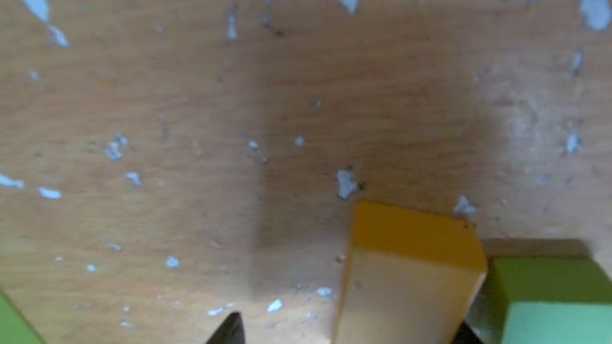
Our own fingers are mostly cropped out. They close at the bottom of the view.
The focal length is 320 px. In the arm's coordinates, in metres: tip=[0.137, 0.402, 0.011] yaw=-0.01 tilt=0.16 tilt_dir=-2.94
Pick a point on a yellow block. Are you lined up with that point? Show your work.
Yellow block: at (405, 308)
Spot straight below the gripper: (335, 328)
Gap right in the image ≈ 0.018 m
Gap up in the image ≈ 0.026 m
Image right, in the arm's axes = (cos(yaw), sin(yaw)) = (cos(-0.01), sin(-0.01)) = (1.000, -0.010)
Image up, in the arm's axes = (-sin(yaw), cos(yaw)) = (0.010, 1.000)
Move = gap right · image right + gap up · image up = 0.018 · (1.000, -0.010) + 0.026 · (0.010, 1.000) = (0.018, 0.026) m
Goal = tip + move = (0.137, 0.402) + (0.018, 0.026) = (0.155, 0.428) m
Distance to move = √(0.018² + 0.026²) = 0.032 m
Lined up (within 0.02 m)? 0.032 ≥ 0.02, so no
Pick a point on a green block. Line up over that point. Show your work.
Green block: at (553, 322)
Spot straight below the gripper: (335, 328)
Gap right in the image ≈ 0.052 m
Gap up in the image ≈ 0.024 m
Image right, in the arm's axes = (cos(yaw), sin(yaw)) = (cos(-0.01), sin(-0.01)) = (1.000, -0.010)
Image up, in the arm's axes = (-sin(yaw), cos(yaw)) = (0.010, 1.000)
Move = gap right · image right + gap up · image up = 0.052 · (1.000, -0.010) + 0.024 · (0.010, 1.000) = (0.052, 0.023) m
Goal = tip + move = (0.137, 0.402) + (0.052, 0.023) = (0.189, 0.425) m
Distance to move = √(0.052² + 0.023²) = 0.057 m
Lined up to begin with (within 0.02 m)? 0.057 ≥ 0.02, so no
